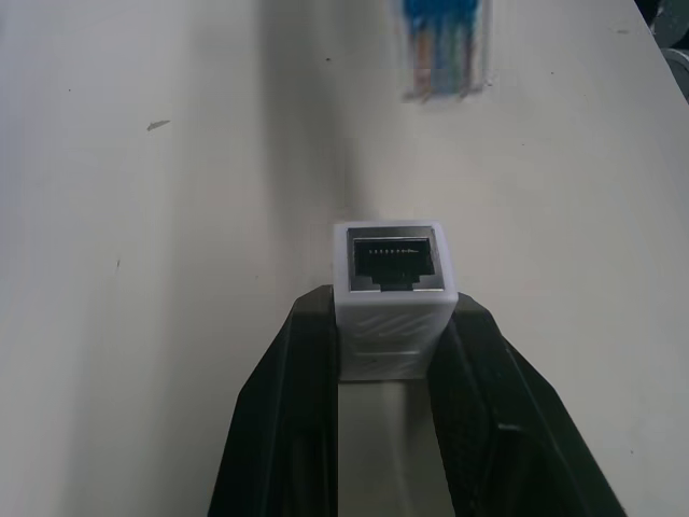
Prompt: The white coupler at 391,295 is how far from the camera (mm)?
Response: 72 mm

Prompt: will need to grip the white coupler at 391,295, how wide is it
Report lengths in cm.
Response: 2.1 cm

